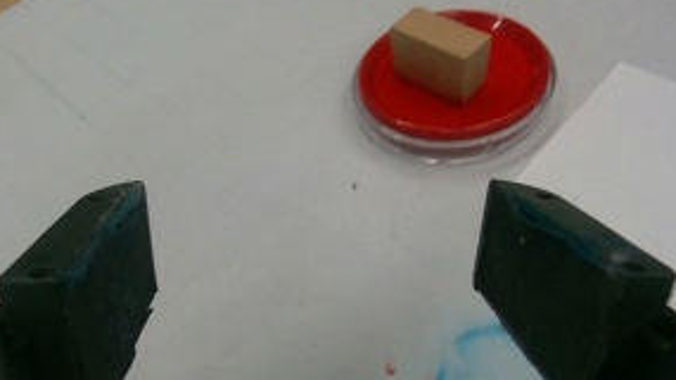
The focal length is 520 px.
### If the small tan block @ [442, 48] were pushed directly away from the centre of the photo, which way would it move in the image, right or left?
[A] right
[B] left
A

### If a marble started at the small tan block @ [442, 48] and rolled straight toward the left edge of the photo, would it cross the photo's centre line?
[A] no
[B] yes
B

